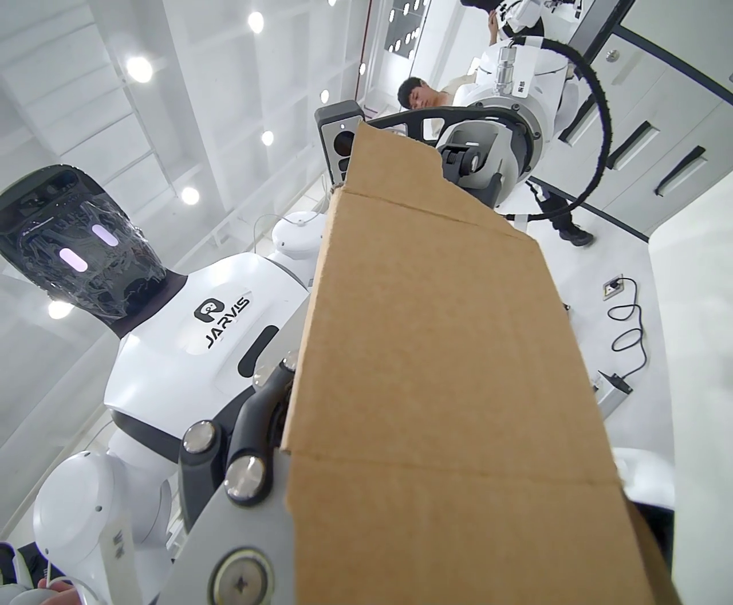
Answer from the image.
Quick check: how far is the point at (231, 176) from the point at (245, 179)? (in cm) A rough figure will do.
28 centimetres
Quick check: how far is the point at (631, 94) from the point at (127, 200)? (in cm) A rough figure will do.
499 centimetres
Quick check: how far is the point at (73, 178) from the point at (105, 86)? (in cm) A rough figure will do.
448 centimetres
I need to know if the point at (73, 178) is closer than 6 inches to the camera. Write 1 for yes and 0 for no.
0
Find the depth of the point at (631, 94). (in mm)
518 millimetres
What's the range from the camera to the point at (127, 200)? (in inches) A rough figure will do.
147 inches
